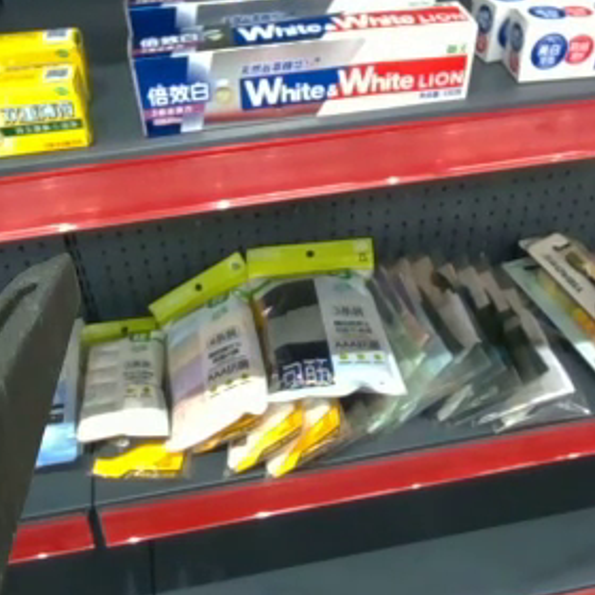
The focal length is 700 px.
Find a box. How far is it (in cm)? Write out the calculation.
Location: (362, 60)
Endpoints: (137, 88), (470, 48)
Span in the image = sqrt((470 - 137)^2 + (88 - 48)^2) = 335 px
True span: about 22.5 cm
Depth = focal length * true span / span in the image = 700 * 22.5 / 335 = 47.0 cm
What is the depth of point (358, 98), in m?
0.48
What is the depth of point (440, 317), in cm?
86.1
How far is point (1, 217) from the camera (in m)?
0.46
